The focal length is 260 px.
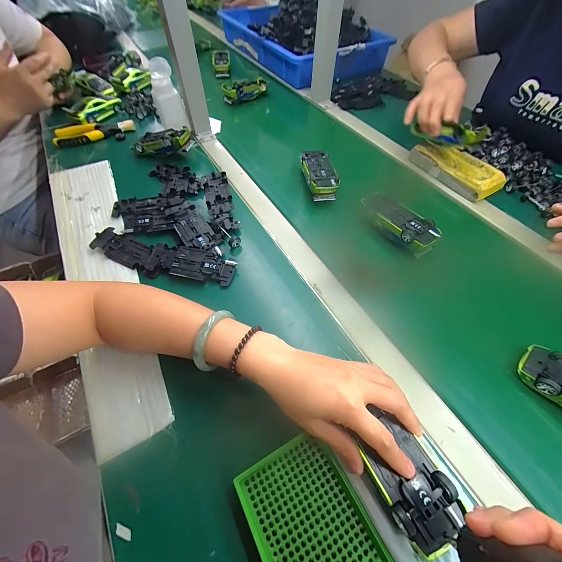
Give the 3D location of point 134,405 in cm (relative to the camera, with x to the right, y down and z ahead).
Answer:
(-16.2, 13.8, 28.3)

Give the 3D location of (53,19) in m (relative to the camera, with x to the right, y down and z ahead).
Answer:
(-0.803, -0.920, 0.903)

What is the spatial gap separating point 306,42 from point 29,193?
84.9cm

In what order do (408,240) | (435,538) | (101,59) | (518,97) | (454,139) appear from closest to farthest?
(435,538) < (408,240) < (454,139) < (518,97) < (101,59)

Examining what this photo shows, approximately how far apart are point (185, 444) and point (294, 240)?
12.01 inches

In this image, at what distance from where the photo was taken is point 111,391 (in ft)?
0.944

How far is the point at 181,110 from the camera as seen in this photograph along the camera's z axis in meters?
0.555

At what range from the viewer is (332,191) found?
45.9cm

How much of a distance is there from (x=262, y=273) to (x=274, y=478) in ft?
0.806

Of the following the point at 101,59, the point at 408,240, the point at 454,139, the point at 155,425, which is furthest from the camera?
the point at 101,59

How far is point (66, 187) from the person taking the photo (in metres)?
0.492

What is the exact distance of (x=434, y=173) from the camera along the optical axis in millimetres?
508

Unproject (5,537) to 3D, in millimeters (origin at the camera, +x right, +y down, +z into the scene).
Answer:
(-146, 136, 136)

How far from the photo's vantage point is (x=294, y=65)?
0.705m

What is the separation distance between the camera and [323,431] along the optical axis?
0.222 metres

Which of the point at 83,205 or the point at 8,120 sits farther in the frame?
the point at 8,120

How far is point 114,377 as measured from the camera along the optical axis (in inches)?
11.55

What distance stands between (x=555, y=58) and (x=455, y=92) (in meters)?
0.221

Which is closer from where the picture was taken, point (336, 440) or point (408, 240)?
point (336, 440)

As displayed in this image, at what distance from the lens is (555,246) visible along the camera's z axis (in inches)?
15.90

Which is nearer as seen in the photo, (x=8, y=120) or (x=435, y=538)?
(x=435, y=538)

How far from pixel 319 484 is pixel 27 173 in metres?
0.971

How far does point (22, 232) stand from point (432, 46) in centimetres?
112.5
